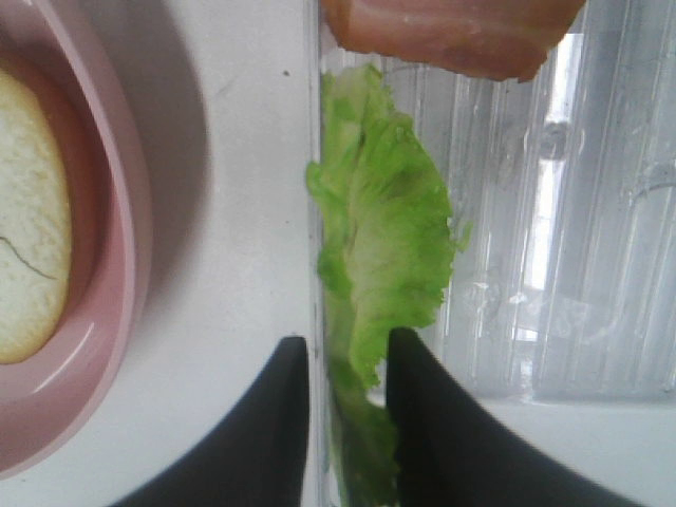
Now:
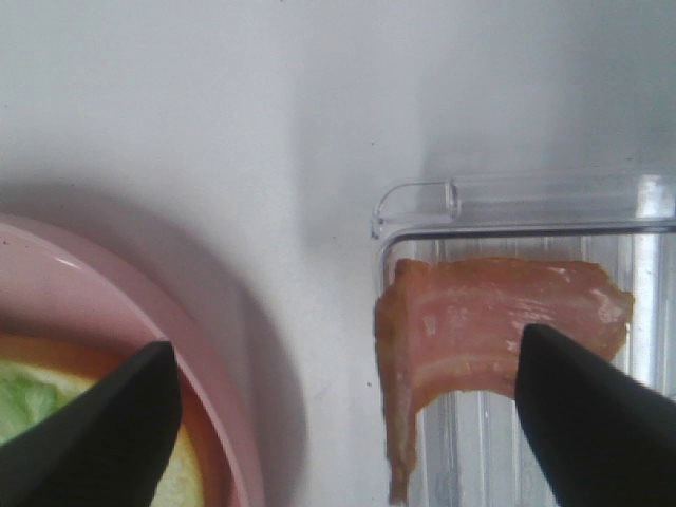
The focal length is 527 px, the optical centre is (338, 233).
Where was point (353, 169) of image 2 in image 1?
out of view
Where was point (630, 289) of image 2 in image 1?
out of view
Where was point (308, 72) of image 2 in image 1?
out of view
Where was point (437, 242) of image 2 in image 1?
out of view
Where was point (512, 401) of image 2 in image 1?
[458, 83]
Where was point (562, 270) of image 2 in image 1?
out of view
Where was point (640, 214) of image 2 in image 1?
out of view
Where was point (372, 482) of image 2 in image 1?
[285, 201]
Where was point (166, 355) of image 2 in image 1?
on the gripper
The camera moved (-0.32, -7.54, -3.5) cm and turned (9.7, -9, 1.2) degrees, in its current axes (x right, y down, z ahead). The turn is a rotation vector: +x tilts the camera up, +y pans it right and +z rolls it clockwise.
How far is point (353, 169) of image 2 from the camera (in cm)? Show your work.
Match in image 1: out of view, so can't triangulate
Depth ≈ 17.8 cm
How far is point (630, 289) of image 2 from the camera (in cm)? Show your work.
Match in image 1: out of view, so can't triangulate
Depth ≈ 16.8 cm
